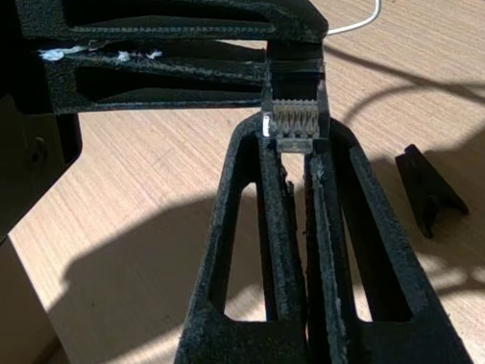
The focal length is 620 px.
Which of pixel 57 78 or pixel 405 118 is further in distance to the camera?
pixel 405 118

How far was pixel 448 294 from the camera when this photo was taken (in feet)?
1.209

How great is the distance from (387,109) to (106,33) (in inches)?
13.39

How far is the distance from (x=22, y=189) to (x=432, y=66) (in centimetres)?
34.5

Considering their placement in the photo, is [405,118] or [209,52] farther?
[405,118]

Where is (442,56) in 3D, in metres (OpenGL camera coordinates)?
(0.143, 0.090, -0.445)

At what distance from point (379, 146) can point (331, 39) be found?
0.399 feet

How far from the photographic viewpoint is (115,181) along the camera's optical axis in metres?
0.584

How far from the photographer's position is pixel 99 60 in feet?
0.480

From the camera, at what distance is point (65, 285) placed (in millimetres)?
558

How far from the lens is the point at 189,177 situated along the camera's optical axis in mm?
528

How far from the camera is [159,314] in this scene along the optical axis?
0.480 m

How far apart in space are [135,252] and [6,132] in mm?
369

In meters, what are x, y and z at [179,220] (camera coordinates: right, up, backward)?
(-0.053, -0.031, -0.512)

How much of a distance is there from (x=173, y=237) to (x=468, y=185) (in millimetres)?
232

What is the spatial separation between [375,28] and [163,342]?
0.294m

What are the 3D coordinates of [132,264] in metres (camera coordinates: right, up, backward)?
(-0.093, -0.068, -0.521)

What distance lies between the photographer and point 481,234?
0.374 m

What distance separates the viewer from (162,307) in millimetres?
483

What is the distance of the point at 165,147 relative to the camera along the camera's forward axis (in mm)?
564
